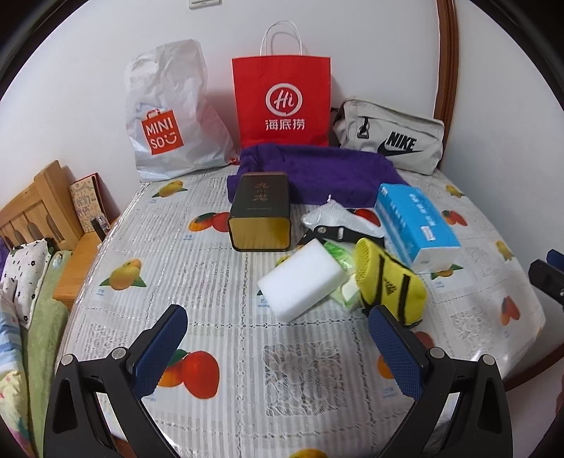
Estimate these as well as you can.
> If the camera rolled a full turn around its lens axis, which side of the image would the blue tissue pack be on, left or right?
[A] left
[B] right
[B]
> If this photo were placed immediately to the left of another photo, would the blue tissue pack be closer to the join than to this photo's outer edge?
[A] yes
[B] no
[A]
